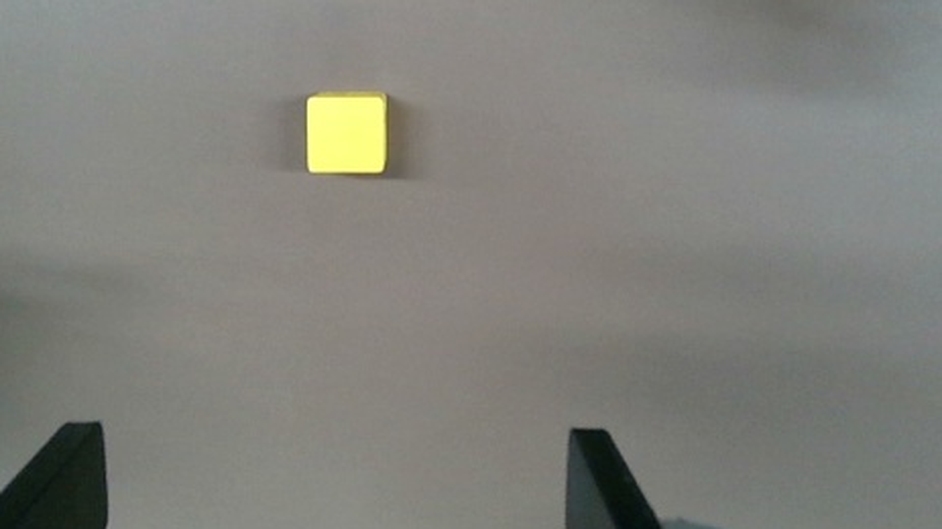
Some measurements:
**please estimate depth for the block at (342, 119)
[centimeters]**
50.4

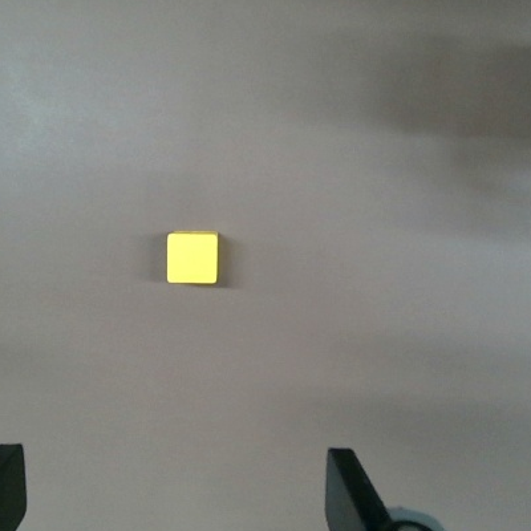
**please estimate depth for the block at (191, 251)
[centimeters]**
50.8

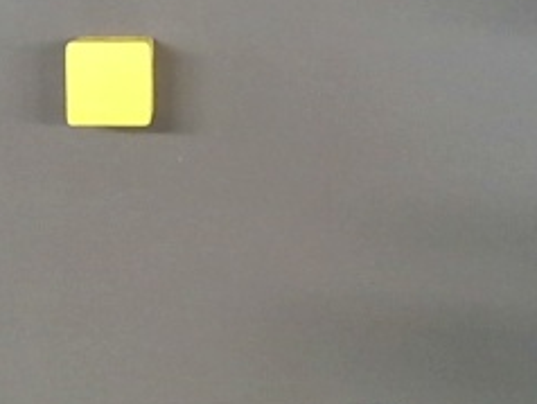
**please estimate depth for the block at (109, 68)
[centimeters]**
50.5

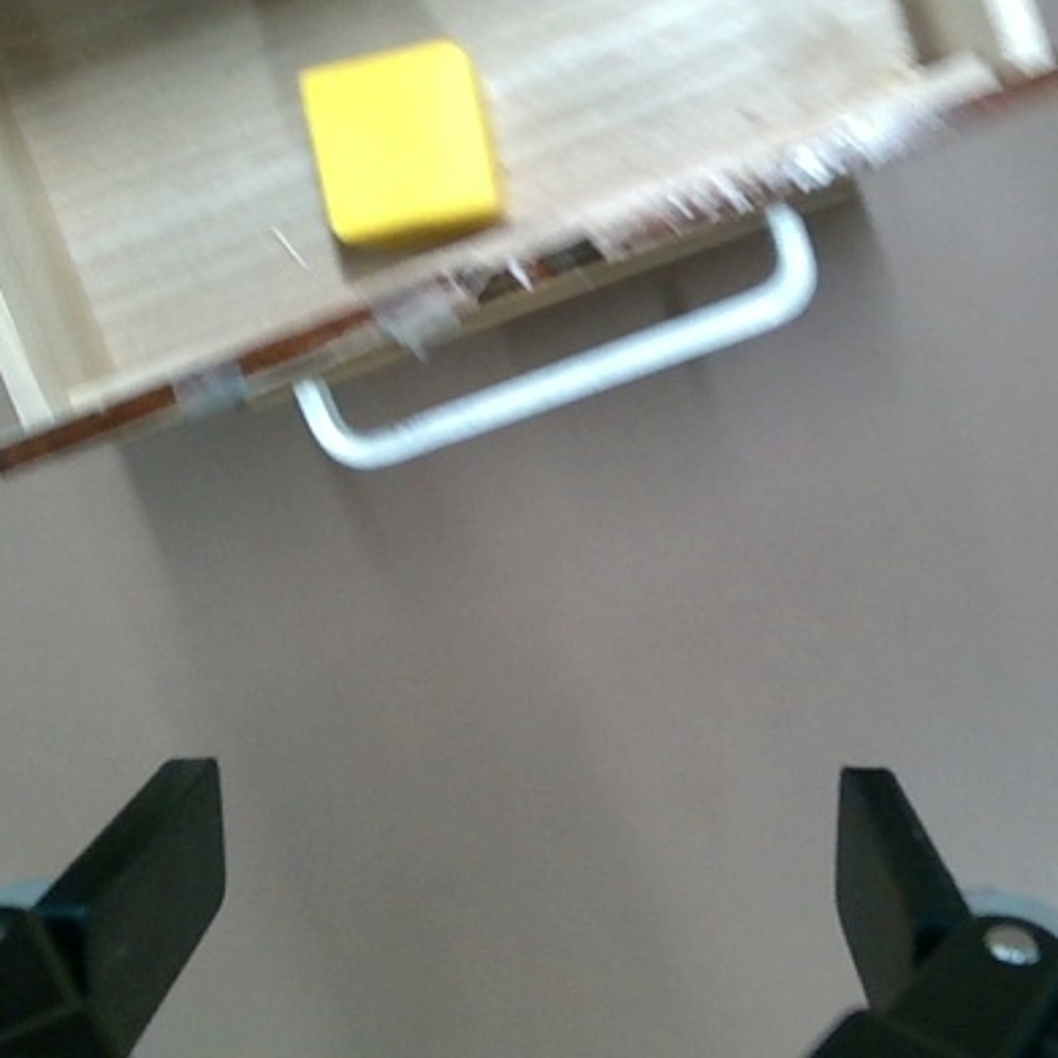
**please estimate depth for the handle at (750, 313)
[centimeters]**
34.0

